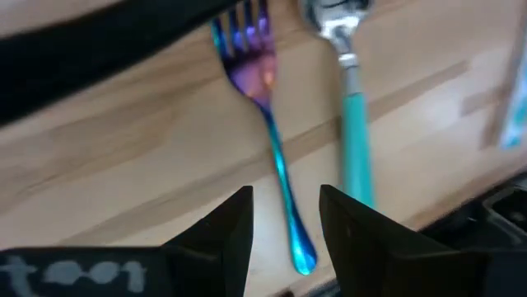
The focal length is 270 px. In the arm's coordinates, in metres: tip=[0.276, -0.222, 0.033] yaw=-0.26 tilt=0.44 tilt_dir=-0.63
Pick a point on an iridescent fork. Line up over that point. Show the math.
Iridescent fork: pixel (274, 139)
Spot straight below the gripper: (251, 150)
Offset right in the image ≈ 0.012 m
Offset up in the image ≈ 0.006 m
Image right, in the arm's axes = (cos(yaw), sin(yaw)) = (cos(-0.26), sin(-0.26)) = (0.966, -0.257)
Image up, in the arm's axes = (-sin(yaw), cos(yaw)) = (0.257, 0.966)
Move = offset right × image right + offset up × image up = 0.012 × (0.966, -0.257) + 0.006 × (0.257, 0.966) = (0.013, 0.003) m
Target = tip + move = (0.276, -0.222) + (0.013, 0.003) = (0.289, -0.219) m
Length of the move = √(0.013² + 0.003²) = 0.013 m
Lined up to begin with (within 0.02 m)? 0.013 < 0.02, so yes
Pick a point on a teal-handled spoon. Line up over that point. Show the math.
Teal-handled spoon: pixel (355, 131)
Spot straight below the gripper: (251, 150)
Offset right in the image ≈ 0.057 m
Offset up in the image ≈ 0.007 m
Image right, in the arm's axes = (cos(yaw), sin(yaw)) = (cos(-0.26), sin(-0.26)) = (0.966, -0.257)
Image up, in the arm's axes = (-sin(yaw), cos(yaw)) = (0.257, 0.966)
Move = offset right × image right + offset up × image up = 0.057 × (0.966, -0.257) + 0.007 × (0.257, 0.966) = (0.057, -0.008) m
Target = tip + move = (0.276, -0.222) + (0.057, -0.008) = (0.333, -0.230) m
Length of the move = √(0.057² + (-0.008)²) = 0.058 m
Lined up to begin with (within 0.02 m)? 0.058 ≥ 0.02, so no
